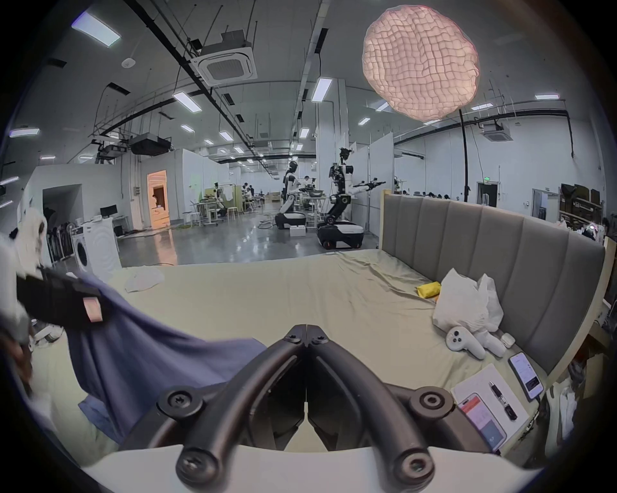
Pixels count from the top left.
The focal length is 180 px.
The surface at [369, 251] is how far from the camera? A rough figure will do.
1.1 m

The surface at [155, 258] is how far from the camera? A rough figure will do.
2.6 m

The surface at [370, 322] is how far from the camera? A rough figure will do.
0.5 m

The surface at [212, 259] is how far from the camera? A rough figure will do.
2.5 m

